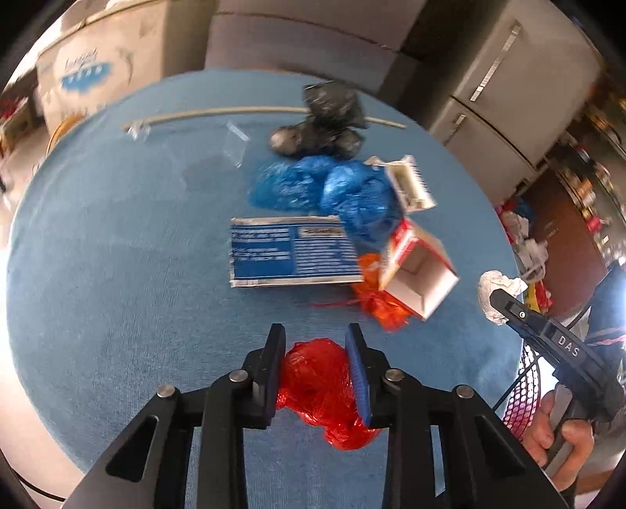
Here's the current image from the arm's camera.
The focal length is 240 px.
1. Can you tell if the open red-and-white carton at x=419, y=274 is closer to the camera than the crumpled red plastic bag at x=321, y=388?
No
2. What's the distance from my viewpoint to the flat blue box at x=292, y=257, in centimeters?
15.8
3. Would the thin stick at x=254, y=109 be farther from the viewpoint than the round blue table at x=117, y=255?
Yes
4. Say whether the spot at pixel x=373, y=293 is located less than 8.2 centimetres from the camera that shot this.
No
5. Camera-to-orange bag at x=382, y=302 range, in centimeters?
17.8
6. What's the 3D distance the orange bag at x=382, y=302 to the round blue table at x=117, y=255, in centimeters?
22.4
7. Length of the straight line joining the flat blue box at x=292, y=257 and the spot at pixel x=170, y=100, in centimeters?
40.3
